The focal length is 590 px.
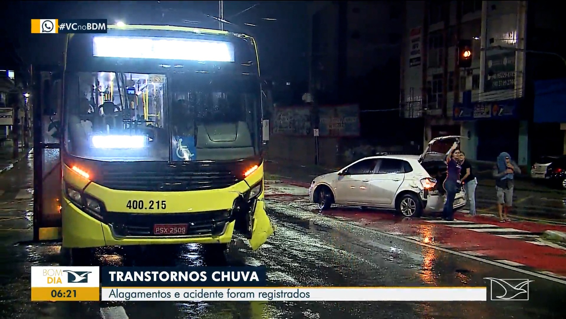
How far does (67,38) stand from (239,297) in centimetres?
314

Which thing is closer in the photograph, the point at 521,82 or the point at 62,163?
the point at 62,163

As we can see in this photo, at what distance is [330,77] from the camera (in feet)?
57.4

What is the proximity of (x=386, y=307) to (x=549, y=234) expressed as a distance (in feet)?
18.9

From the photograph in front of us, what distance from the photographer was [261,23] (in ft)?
25.8

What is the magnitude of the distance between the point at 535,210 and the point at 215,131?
458 inches

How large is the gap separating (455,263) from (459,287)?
189 centimetres

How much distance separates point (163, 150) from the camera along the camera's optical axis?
19.1 feet

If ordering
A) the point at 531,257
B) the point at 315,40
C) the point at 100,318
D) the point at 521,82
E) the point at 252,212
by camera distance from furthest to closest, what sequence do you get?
1. the point at 521,82
2. the point at 315,40
3. the point at 531,257
4. the point at 252,212
5. the point at 100,318

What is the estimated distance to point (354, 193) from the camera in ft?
37.4

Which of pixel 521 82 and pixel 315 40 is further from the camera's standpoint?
pixel 521 82

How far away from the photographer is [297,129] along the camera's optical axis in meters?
8.36

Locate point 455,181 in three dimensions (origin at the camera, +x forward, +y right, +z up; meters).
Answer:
(11.38, 3.35, -0.43)

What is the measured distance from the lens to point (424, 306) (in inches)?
226

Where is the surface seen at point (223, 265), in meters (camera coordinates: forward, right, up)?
(6.13, -0.62, -1.10)

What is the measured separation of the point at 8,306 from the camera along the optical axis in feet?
18.7

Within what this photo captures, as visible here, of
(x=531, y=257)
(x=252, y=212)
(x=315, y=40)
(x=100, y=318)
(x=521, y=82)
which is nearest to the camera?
(x=100, y=318)

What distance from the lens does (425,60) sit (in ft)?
114

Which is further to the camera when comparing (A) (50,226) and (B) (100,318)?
(A) (50,226)

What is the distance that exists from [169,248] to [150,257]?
0.22 m

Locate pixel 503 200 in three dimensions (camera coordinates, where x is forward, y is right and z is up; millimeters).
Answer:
(12445, 4691, -881)

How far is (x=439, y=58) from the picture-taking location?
1324 inches

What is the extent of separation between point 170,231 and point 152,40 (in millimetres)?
1963
